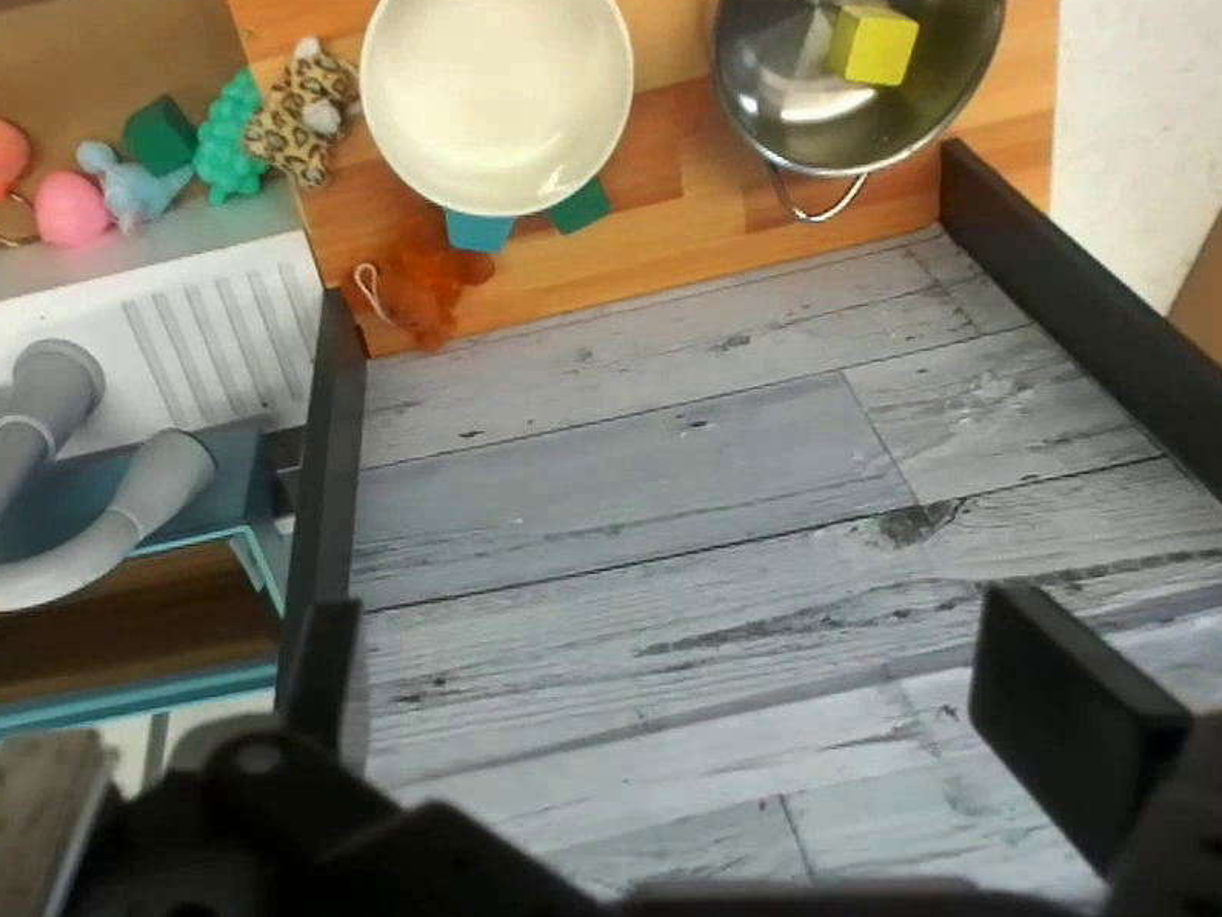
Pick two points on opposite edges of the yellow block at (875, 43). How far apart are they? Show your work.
Physical size ~ 3.9 cm
Edge pixels: (833, 31), (911, 54)
Apparent size = sqrt((911 - 833)**2 + (54 - 31)**2) = 81 px
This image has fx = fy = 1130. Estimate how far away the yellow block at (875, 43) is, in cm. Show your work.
Depth = focal length * physical size / apparent size = 1130 * 3.9 / 81 = 54.4 cm
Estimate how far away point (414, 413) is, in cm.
58.5
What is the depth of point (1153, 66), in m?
1.128
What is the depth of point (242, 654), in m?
0.570
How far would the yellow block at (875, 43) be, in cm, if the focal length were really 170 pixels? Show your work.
Depth = focal length * physical size / apparent size = 170 * 3.9 / 81 = 8.2 cm
